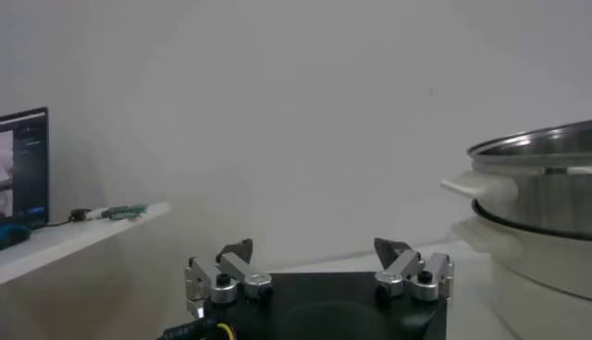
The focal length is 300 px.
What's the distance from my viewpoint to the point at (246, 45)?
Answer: The point at (246, 45) sits about 65.2 cm away.
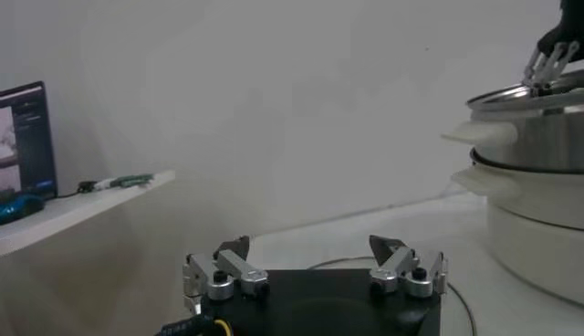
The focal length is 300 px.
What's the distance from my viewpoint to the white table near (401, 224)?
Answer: The white table near (401, 224) sits about 60.0 cm away.
